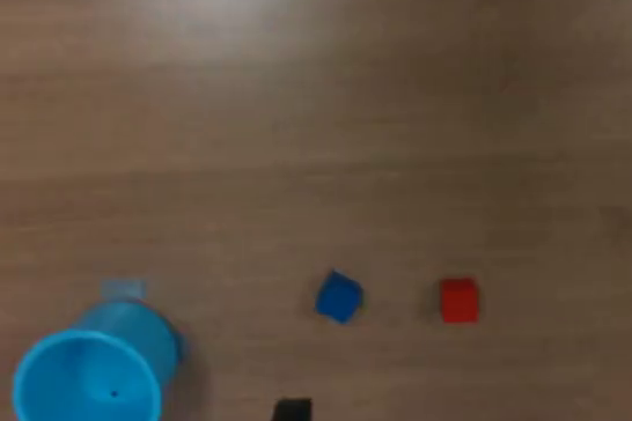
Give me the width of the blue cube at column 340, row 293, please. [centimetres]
3.0 cm
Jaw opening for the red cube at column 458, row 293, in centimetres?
2.6 cm
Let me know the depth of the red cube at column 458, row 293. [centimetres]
51.4 cm
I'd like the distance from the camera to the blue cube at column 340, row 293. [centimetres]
51.4 cm
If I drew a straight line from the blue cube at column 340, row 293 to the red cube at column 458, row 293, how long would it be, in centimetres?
8.6 cm
